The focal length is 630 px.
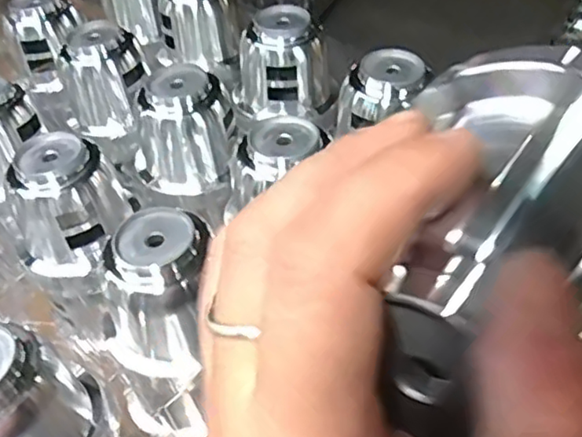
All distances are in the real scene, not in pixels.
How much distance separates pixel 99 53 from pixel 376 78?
0.229 meters

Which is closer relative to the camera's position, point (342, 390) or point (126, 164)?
point (342, 390)

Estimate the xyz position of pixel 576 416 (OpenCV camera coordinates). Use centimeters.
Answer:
(4.3, 3.0, 9.6)

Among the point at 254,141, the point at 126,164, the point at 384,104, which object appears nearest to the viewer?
the point at 254,141

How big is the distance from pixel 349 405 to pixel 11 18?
58.4 centimetres

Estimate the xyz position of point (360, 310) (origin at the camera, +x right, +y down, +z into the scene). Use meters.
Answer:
(0.011, 0.015, 0.102)

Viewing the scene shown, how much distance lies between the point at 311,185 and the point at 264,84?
15.69 inches

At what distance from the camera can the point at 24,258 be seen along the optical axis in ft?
1.431

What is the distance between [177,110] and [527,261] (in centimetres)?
37.4

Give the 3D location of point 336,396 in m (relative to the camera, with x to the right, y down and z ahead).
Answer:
(0.007, 0.029, 0.102)

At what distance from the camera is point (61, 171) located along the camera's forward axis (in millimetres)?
406

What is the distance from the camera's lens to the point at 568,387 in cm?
9.6

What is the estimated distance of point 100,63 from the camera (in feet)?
1.678

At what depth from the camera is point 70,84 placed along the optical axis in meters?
0.517

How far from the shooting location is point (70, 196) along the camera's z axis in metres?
0.407

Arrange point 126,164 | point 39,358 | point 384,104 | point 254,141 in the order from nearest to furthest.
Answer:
point 39,358, point 254,141, point 384,104, point 126,164

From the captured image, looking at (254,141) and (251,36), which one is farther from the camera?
(251,36)

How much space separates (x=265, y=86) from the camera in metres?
0.511

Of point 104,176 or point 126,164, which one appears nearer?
point 104,176

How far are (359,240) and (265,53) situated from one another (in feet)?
1.385

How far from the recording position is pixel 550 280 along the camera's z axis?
0.102 m

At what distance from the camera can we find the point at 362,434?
10.5 centimetres

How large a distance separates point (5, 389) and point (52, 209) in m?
0.134
